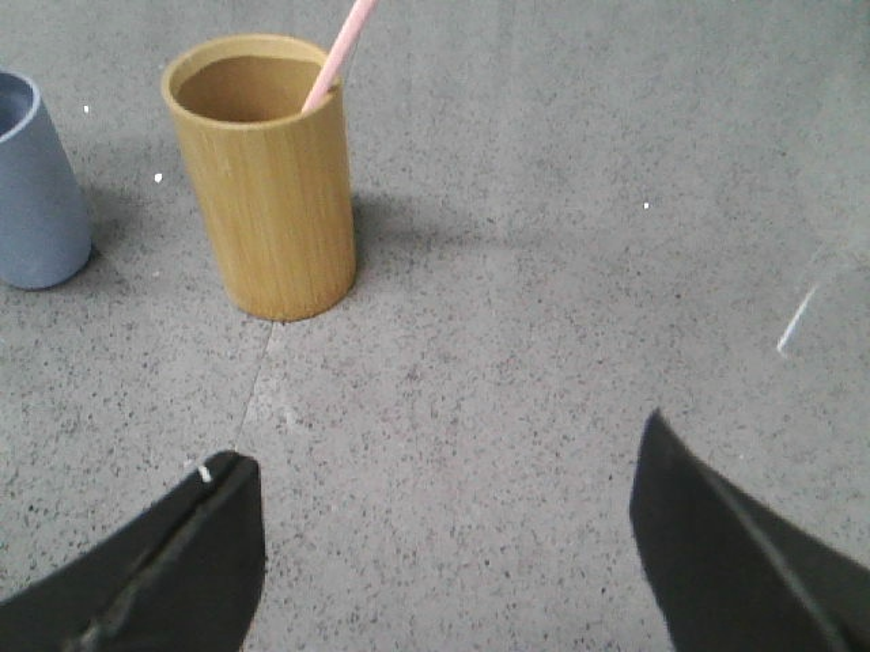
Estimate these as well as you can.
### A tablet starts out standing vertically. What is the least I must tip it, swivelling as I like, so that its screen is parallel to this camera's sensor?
approximately 51 deg

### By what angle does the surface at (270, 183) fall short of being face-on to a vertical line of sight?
approximately 90 deg

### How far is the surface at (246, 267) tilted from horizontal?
approximately 90 deg

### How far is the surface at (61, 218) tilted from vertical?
approximately 7 deg

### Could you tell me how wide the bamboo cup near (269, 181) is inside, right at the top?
approximately 8 centimeters

